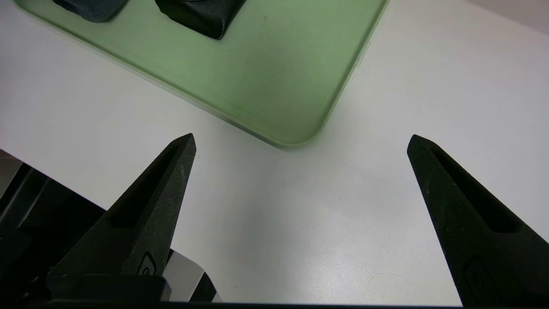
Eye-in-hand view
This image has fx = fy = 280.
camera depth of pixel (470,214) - 7.5 cm
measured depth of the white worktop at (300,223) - 27.5 cm
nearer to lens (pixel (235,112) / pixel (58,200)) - pixel (235,112)
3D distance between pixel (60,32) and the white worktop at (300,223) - 33.6 cm
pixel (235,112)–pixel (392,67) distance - 16.9 cm
